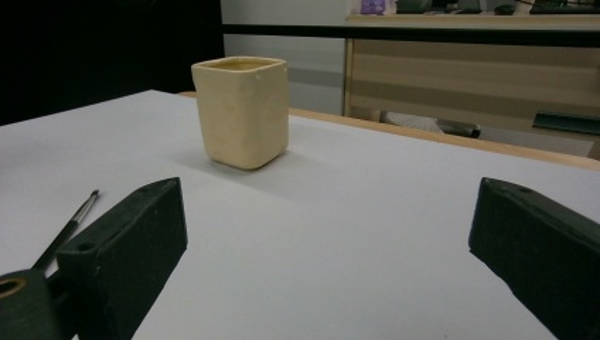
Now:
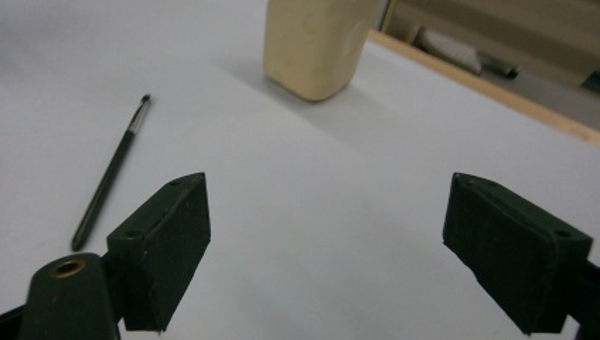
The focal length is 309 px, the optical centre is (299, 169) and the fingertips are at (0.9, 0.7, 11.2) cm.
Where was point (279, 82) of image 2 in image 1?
[220, 161]
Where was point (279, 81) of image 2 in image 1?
[220, 159]
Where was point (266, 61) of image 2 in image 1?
[206, 146]
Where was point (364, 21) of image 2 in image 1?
[279, 94]
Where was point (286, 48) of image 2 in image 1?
[217, 129]
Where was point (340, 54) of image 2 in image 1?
[263, 123]
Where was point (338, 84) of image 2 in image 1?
[272, 150]
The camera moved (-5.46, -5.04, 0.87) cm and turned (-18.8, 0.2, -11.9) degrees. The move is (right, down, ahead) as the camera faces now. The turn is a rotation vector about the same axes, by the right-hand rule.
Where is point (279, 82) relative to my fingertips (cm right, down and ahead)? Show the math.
Match in image 1: (220, 161)
Lens distortion: small
Without the rotation = (220, 161) rotated by (18.8, -0.2, 11.9) degrees = (228, 37)
Disparity in x = 228 - 279 = -51 px
Pixels from centre = 228 - 299 = -71 px
Depth = (focal length × move right - pixels from centre × move ahead) / disparity = (309 × (-5.46) - (-71) × 0.87) / (-51) = (-1687.14 - (-61.77)) / (-51) = -1625.37 / (-51) = 31.9 cm
Right of the camera = (x - centre x) × depth / focal length = (279 - 299) × 31.9 / 309 = -2.1 cm
Down from the camera = (y - centre y) × depth / focal length = (82 - 169) × 31.9 / 309 = -9.0 cm
Offset = (right, down, depth) - fingertips = (-2.1, -9.0, 31.9) - (0.9, 0.7, 11.2) = (-3.0, -9.7, 20.7) cm
If I closed now, would that point be between the fingertips? no
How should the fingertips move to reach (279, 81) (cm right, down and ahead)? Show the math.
Match in image 1: (220, 159)
Lens distortion: small
Without the rotation = (220, 159) rotated by (18.8, -0.2, 11.9) degrees = (228, 35)
Disparity in x = 228 - 279 = -51 px
Pixels from centre = 228 - 299 = -71 px
Depth = (focal length × move right - pixels from centre × move ahead) / disparity = (309 × (-5.46) - (-71) × 0.87) / (-51) = (-1687.14 - (-61.77)) / (-51) = -1625.37 / (-51) = 31.9 cm
Right of the camera = (x - centre x) × depth / focal length = (279 - 299) × 31.9 / 309 = -2.1 cm
Down from the camera = (y - centre y) × depth / focal length = (81 - 169) × 31.9 / 309 = -9.1 cm
Offset = (right, down, depth) - fingertips = (-2.1, -9.1, 31.9) - (0.9, 0.7, 11.2) = (-3.0, -9.8, 20.7) cm
If I closed now, would that point be between the fingertips? no
